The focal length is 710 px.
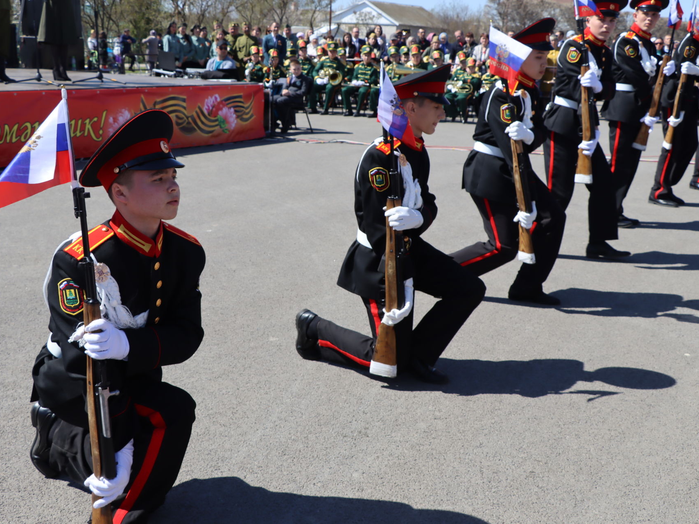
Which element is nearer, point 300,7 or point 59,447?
point 59,447

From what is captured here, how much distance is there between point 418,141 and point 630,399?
6.05 feet

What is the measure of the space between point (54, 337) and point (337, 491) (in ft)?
4.31

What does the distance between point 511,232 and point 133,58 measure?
22813mm

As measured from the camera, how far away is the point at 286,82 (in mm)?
15249

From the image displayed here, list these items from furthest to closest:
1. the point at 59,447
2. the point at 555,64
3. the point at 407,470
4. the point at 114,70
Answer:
the point at 114,70 → the point at 555,64 → the point at 407,470 → the point at 59,447

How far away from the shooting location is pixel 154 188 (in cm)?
245

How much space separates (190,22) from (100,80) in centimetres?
3713

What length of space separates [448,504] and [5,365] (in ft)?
8.34

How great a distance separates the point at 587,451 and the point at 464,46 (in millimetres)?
24127

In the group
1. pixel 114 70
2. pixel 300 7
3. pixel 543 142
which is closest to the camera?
pixel 543 142

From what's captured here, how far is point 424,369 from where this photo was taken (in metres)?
3.98

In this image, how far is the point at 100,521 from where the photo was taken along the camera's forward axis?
229 centimetres

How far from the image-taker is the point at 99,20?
34758 mm

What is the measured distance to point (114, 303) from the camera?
2.45 metres

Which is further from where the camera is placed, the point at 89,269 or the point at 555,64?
the point at 555,64

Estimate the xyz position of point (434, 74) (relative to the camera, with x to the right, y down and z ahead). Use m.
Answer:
(0.45, -1.00, 3.77)

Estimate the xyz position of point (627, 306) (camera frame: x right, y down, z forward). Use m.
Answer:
(2.13, 0.34, 5.43)

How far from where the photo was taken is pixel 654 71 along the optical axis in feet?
23.4

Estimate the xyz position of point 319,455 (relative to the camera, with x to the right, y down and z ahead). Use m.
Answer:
(-0.14, 0.89, 3.24)

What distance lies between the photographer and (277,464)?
315 centimetres

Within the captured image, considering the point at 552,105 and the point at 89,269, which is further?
the point at 552,105

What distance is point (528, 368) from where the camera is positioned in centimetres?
428
